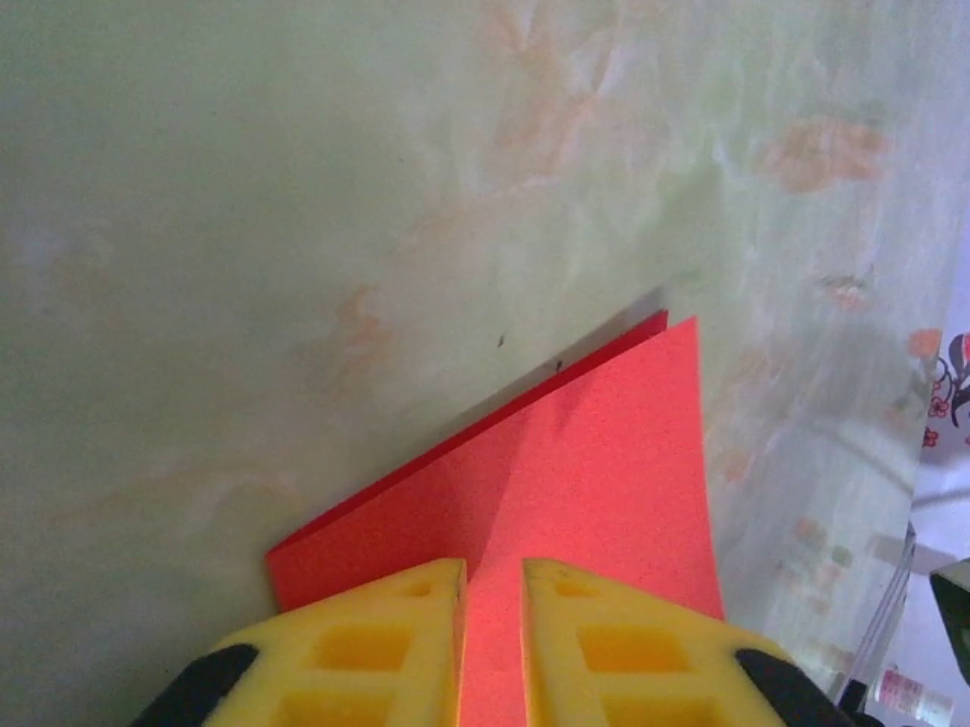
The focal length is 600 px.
**Question:** What is the current distance between the fingertips and the red paper at (581, 476), in millimeters?
**Answer:** 28

